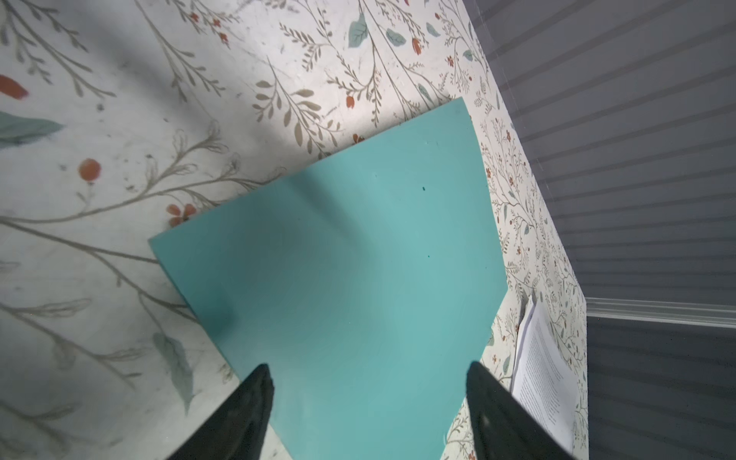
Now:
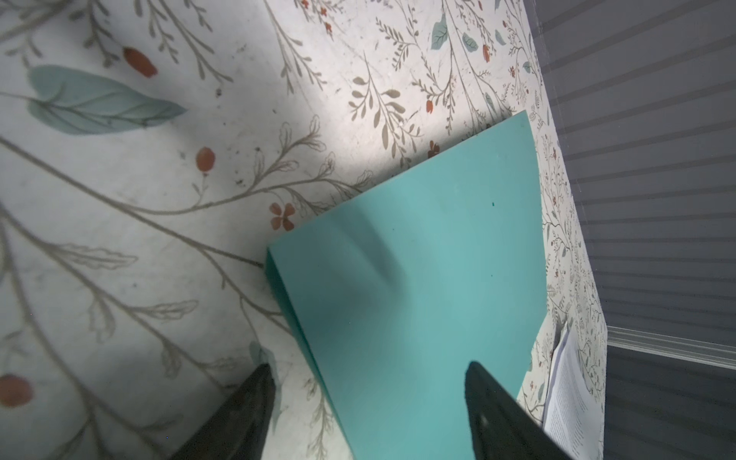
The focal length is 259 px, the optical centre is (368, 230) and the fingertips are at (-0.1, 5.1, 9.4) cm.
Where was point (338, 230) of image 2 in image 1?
[234, 224]
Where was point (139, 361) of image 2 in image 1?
[28, 356]
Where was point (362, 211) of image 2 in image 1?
[266, 203]
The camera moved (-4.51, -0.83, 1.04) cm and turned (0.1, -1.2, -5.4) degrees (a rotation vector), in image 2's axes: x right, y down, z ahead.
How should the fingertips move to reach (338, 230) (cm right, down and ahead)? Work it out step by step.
Same point in image 1: (234, 224)
Lens distortion: small
Without the rotation = (234, 224) rotated by (-0.1, 1.2, 5.4) degrees = (242, 212)
Disparity in x = 242 - 338 = -96 px
Pixels from centre = 242 - 368 = -126 px
Depth = (focal length * move right - pixels from centre * move ahead) / disparity = (259 * (-4.51) - (-126) * 1.04) / (-96) = (-1168.09 - (-131.04)) / (-96) = -1037.05 / (-96) = 10.8 cm
Right of the camera = (x - centre x) * depth / focal length = (338 - 368) * 10.8 / 259 = -1.3 cm
Down from the camera = (y - centre y) * depth / focal length = (230 - 230) * 10.8 / 259 = 0.0 cm
Offset = (right, down, depth) - fingertips = (-1.3, 0.0, 10.8) - (-0.1, 5.1, 9.4) = (-1.2, -5.1, 1.4) cm
Is that point where the fingertips would close? no
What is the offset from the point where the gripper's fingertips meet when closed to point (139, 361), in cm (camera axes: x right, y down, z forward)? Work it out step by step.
Same point in image 1: (28, 356)
Lens distortion: small
Without the rotation = (28, 356) rotated by (-0.1, 1.2, 5.4) degrees = (32, 322)
Disparity in x = 32 - 139 = -107 px
Pixels from centre = 32 - 368 = -336 px
Depth = (focal length * move right - pixels from centre * move ahead) / disparity = (259 * (-4.51) - (-336) * 1.04) / (-107) = (-1168.09 - (-349.44)) / (-107) = -818.65 / (-107) = 7.7 cm
Right of the camera: about -6.8 cm
Down from the camera: about 3.6 cm
Offset = (right, down, depth) - fingertips = (-6.8, 3.6, 7.7) - (-0.1, 5.1, 9.4) = (-6.7, -1.5, -1.7) cm
Is that point where the fingertips would close? no
